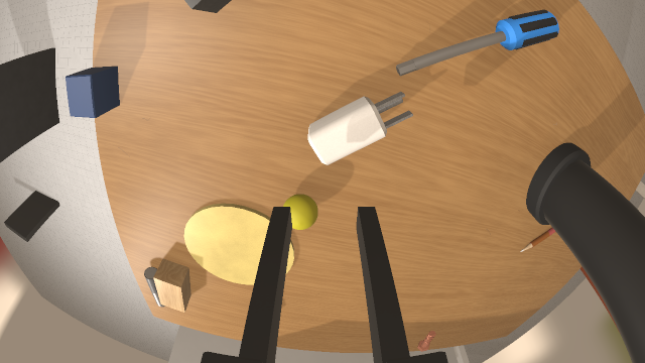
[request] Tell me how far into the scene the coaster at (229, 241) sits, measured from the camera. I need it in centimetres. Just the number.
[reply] 20.7
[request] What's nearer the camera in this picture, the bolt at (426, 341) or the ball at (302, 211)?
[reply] ball
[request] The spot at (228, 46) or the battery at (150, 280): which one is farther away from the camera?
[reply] battery at (150, 280)
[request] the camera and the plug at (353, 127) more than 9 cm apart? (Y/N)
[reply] Y.
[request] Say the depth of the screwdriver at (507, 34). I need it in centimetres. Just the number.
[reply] 10.9
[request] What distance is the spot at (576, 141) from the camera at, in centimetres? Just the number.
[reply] 16.3
